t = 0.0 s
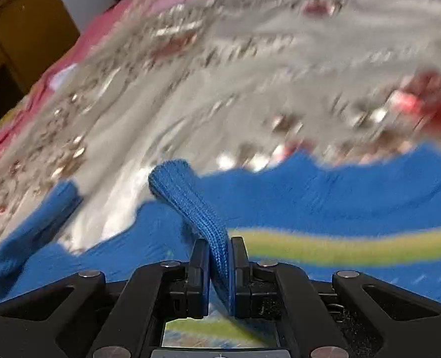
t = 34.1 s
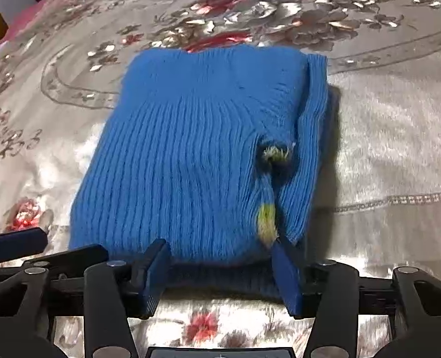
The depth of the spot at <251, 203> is 7.3 in.
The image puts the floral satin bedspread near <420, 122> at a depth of 9.9 in.
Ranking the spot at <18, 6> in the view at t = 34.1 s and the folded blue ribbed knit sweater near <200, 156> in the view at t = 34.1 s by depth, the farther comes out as the spot at <18, 6> in the view at t = 34.1 s.
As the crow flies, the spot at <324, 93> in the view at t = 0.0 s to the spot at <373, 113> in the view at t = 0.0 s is 2.6 in.
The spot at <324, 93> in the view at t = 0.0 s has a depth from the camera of 15.5 in.
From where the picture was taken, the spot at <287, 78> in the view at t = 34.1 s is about 10.1 in away.
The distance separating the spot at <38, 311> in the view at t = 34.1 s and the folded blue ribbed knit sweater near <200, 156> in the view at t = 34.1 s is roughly 6.2 in.
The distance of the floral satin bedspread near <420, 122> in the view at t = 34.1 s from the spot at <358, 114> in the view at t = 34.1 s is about 2.0 in.
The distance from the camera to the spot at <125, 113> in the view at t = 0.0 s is 20.4 in.
